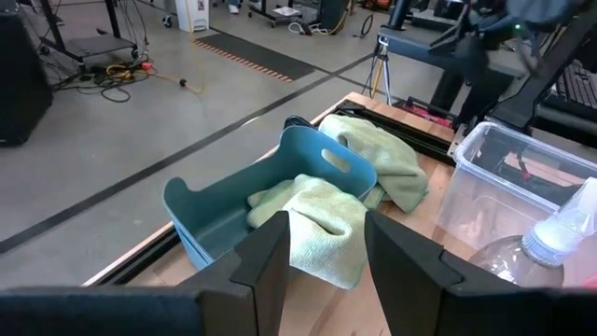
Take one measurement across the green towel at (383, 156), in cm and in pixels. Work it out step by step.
Real size ≈ 24.0 cm
Edge pixels: (341, 115), (423, 195)
Apparent size = √((423 - 341)² + (195 - 115)²) = 115 px
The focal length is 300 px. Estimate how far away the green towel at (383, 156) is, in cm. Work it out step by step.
Distance = focal length · real size / apparent size = 300 · 24.0 / 115 = 62.6 cm
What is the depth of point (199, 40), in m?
3.583
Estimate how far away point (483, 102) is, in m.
0.948
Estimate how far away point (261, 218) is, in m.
0.464
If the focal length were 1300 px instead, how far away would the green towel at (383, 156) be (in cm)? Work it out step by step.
Distance = focal length · real size / apparent size = 1300 · 24.0 / 115 = 271.3 cm
